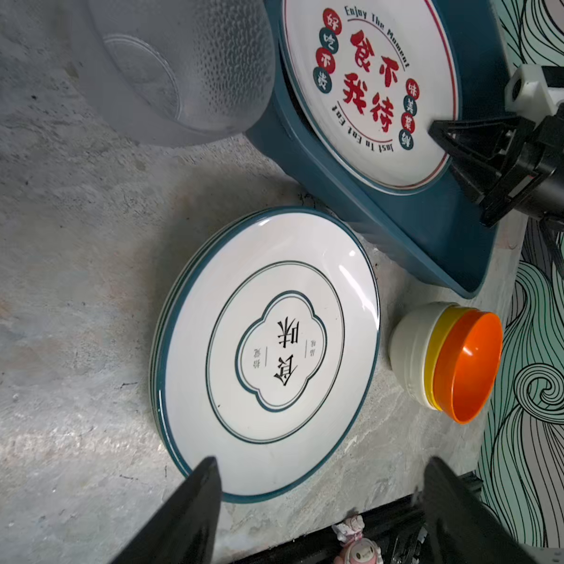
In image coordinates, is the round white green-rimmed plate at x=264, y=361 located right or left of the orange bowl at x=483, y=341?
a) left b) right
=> a
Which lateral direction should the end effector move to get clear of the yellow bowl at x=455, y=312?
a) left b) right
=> a
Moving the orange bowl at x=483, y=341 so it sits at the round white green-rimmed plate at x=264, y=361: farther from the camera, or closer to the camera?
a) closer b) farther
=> a
